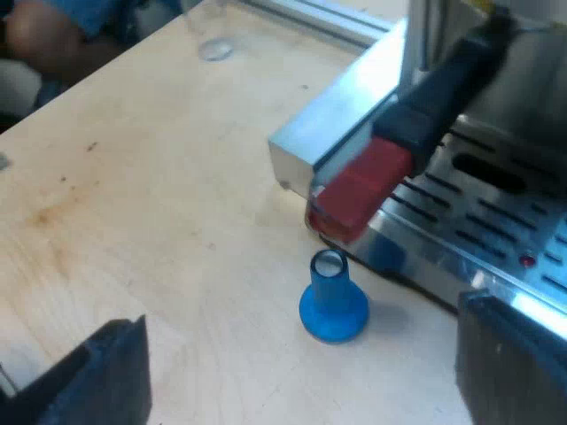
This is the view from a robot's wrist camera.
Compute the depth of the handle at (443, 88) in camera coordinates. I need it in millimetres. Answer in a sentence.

Measured from the camera, the handle at (443, 88) is 245 millimetres away.

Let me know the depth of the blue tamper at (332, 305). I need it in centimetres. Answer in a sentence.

The camera sees the blue tamper at (332, 305) at a depth of 37.1 centimetres.

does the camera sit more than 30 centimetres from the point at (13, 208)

yes

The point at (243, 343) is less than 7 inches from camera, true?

no

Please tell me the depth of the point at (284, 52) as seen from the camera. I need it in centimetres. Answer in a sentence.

From where the picture was taken, the point at (284, 52) is about 60.5 centimetres away.

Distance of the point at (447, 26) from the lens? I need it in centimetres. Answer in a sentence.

The estimated depth of the point at (447, 26) from the camera is 38.6 centimetres.

